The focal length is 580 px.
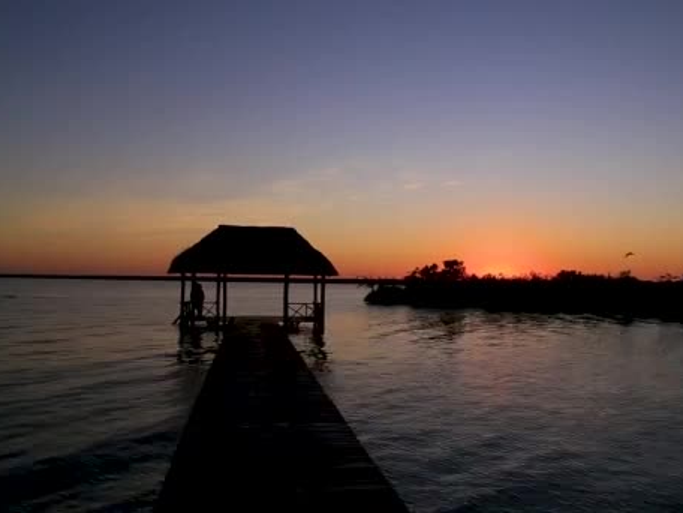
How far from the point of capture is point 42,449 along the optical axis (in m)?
11.7

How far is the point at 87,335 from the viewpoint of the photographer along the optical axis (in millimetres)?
33754

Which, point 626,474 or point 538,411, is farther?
point 538,411

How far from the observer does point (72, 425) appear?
44.2 feet

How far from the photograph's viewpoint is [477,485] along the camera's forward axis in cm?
983

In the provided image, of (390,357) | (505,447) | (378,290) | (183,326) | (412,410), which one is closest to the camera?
(505,447)

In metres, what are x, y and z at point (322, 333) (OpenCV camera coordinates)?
(-1.02, 4.33, 32.55)

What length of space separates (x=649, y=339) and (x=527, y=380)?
58.2ft

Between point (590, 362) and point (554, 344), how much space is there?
247 inches

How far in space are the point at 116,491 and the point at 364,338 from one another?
961 inches

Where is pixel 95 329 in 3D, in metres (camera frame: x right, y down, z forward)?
(-15.74, 4.66, 37.91)

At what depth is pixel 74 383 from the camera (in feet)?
61.5

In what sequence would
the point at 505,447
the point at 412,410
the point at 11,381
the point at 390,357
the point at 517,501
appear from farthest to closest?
1. the point at 390,357
2. the point at 11,381
3. the point at 412,410
4. the point at 505,447
5. the point at 517,501

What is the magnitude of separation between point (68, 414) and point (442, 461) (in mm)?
9299

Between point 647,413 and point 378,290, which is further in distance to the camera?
point 378,290

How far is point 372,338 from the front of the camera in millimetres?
33201

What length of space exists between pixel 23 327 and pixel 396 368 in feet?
92.0

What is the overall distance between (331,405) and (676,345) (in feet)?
88.0

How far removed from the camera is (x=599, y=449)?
39.4ft

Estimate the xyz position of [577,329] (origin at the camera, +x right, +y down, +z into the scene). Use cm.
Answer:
(1641, 506, 3951)

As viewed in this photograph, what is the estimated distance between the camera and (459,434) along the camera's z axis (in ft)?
42.5

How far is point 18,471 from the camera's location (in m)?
10.4

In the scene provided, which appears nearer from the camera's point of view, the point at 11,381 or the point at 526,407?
the point at 526,407
